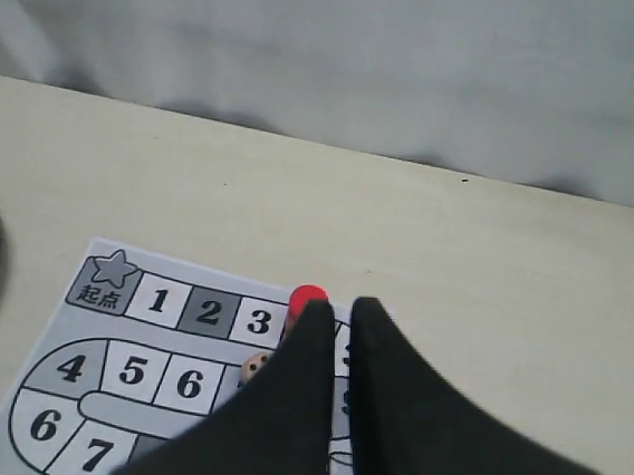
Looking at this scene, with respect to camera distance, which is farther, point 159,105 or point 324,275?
point 159,105

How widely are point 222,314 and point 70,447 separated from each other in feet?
0.508

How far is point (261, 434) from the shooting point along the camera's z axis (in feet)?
0.220

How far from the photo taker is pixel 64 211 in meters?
0.551

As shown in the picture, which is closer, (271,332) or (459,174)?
(271,332)

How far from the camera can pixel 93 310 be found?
498 mm

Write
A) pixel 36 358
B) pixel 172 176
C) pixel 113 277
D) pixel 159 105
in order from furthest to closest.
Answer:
pixel 159 105
pixel 172 176
pixel 113 277
pixel 36 358

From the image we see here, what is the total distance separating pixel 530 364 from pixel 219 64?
43.5 centimetres

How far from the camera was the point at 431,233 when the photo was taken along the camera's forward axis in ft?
1.961

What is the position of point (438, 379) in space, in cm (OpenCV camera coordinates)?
(1.8, 2.1, 8.4)

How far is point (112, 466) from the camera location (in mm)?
429

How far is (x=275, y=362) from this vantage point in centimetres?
8.9

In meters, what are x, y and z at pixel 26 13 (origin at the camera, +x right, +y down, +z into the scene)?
(-0.301, -0.232, 0.569)

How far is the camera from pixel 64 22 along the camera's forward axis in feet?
1.874

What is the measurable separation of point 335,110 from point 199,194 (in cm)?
17.7

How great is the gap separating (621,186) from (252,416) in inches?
26.82

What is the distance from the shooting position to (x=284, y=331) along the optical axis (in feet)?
1.669

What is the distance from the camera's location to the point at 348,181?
24.57 inches

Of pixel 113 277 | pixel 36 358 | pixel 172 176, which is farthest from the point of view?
pixel 172 176

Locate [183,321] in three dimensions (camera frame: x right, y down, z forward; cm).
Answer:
(-12.0, 7.6, 50.2)

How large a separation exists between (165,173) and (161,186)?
1.9 centimetres

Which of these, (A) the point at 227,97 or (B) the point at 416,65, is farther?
(A) the point at 227,97

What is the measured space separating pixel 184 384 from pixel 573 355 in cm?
36.4
